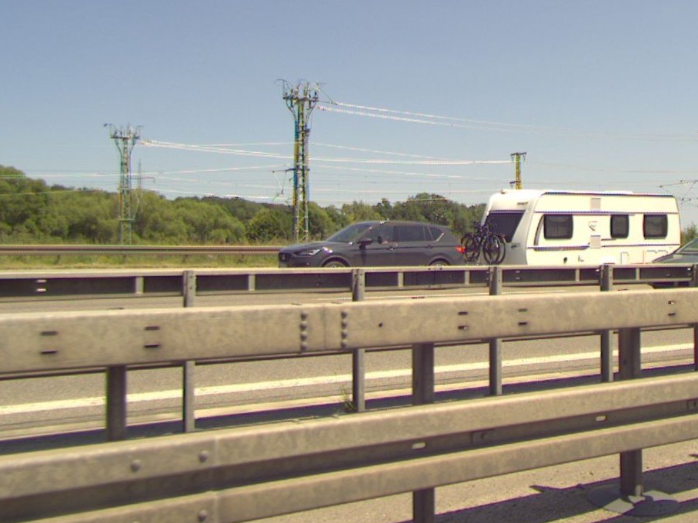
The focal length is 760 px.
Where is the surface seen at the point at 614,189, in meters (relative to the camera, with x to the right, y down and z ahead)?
(7.52, -1.95, 20.80)

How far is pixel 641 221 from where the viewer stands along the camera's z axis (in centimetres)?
2140

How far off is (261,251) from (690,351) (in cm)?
2502

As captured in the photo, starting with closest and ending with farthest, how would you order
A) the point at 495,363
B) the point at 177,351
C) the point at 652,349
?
1. the point at 177,351
2. the point at 495,363
3. the point at 652,349

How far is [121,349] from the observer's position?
113 inches

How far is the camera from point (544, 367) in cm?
818

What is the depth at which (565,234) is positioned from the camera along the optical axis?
65.7 feet

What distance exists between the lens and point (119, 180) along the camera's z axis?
7221 cm

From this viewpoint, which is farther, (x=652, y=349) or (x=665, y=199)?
(x=665, y=199)

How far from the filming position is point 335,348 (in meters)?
3.13

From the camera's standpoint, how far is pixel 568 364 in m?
8.33

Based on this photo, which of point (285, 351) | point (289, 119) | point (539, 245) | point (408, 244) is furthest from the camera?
point (289, 119)

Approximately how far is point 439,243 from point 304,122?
3525 centimetres

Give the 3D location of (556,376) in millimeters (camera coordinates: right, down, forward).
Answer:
(2116, 1129, 7647)

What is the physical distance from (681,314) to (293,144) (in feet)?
163

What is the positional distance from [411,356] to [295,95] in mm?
50347

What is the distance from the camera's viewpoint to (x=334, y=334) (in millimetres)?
3106

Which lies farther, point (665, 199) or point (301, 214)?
point (301, 214)

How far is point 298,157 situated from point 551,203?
33726 millimetres

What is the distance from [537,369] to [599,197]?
44.5ft

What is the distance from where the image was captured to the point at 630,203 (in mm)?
21038

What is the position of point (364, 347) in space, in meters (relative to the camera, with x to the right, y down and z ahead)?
(0.07, 0.35, 3.24)

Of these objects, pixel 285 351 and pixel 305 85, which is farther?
pixel 305 85
